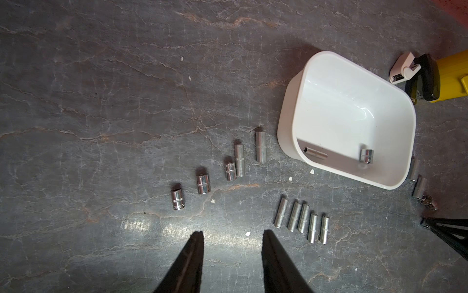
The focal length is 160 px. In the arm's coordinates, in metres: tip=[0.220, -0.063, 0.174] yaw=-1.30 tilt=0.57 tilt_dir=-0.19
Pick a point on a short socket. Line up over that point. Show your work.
Short socket: pixel (367, 156)
Spot straight below the gripper: (203, 186)
Gap right in the image: about 0.320 m
Gap up in the image: about 0.038 m
Image right, in the arm's axes = (cos(yaw), sin(yaw)) = (cos(-1.30), sin(-1.30)) = (0.267, -0.964)
Image up, in the arm's axes = (-sin(yaw), cos(yaw)) = (0.964, 0.267)
Move = gap right * image right + gap up * image up = 0.320 * (0.267, -0.964) + 0.038 * (0.964, 0.267) = (0.122, -0.298) m
New position = tip + move = (0.220, -0.063) + (0.122, -0.298) = (0.342, -0.361) m
Length of the move = sqrt(0.122^2 + (-0.298)^2) = 0.322 m
Lined up before the move (within 0.02 m)? 0.322 >= 0.02, so no
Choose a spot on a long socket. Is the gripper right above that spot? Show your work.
Long socket: pixel (315, 153)
Spot straight below the gripper: (203, 186)
Gap right in the image: about 0.208 m
Gap up in the image: about 0.044 m
Image right, in the arm's axes = (cos(yaw), sin(yaw)) = (cos(-1.30), sin(-1.30)) = (0.267, -0.964)
Image up, in the arm's axes = (-sin(yaw), cos(yaw)) = (0.964, 0.267)
Move = gap right * image right + gap up * image up = 0.208 * (0.267, -0.964) + 0.044 * (0.964, 0.267) = (0.098, -0.189) m
New position = tip + move = (0.220, -0.063) + (0.098, -0.189) = (0.318, -0.252) m
Length of the move = sqrt(0.098^2 + (-0.189)^2) = 0.213 m
Lined up (within 0.02 m)? 0.213 >= 0.02, so no
